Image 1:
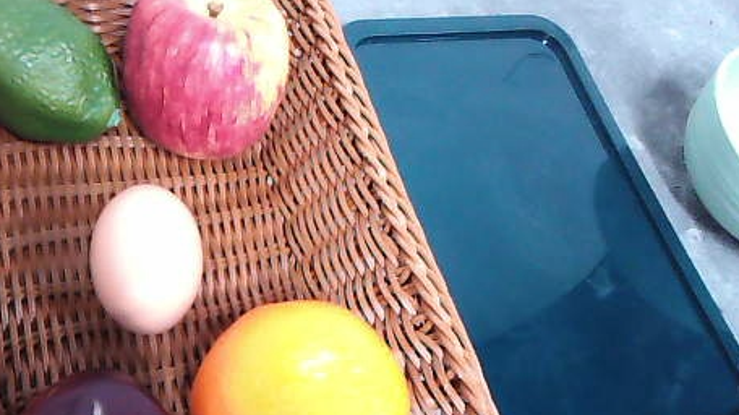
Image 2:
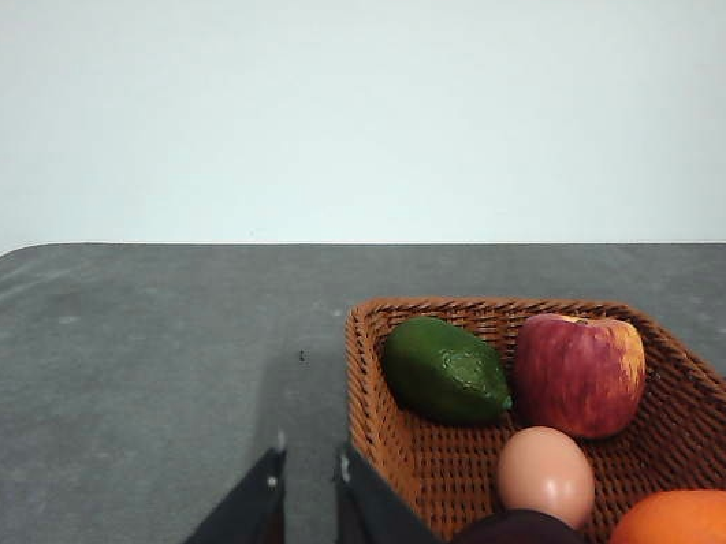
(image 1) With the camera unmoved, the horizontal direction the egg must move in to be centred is right.
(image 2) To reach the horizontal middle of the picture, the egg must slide left.
